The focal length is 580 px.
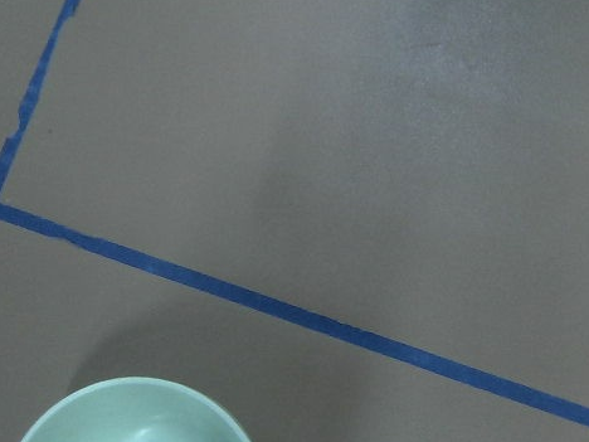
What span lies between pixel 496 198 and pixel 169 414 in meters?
0.223

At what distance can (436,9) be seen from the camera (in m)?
0.357

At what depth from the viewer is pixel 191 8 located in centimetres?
37.1

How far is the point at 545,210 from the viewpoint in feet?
1.099

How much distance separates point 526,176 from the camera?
1.111ft

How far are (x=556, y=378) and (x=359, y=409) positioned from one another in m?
0.113

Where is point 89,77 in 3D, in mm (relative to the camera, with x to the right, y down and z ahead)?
(-128, -90, 371)

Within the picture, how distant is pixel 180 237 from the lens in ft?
1.157

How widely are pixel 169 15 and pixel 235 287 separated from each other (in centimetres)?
17.7

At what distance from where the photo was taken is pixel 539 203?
336 millimetres

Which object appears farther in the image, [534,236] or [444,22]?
[444,22]

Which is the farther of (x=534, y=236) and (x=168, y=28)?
(x=168, y=28)

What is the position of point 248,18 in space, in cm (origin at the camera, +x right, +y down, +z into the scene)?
(-2.9, -12.7, 36.7)

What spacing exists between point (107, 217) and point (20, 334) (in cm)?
8.6

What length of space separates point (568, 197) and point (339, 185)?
0.135 metres

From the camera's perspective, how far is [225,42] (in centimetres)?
36.6

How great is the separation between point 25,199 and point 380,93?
0.743 ft

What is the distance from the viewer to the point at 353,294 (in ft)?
1.113

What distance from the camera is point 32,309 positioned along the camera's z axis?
0.355 meters

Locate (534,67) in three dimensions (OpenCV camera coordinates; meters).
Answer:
(0.145, -0.093, 0.346)
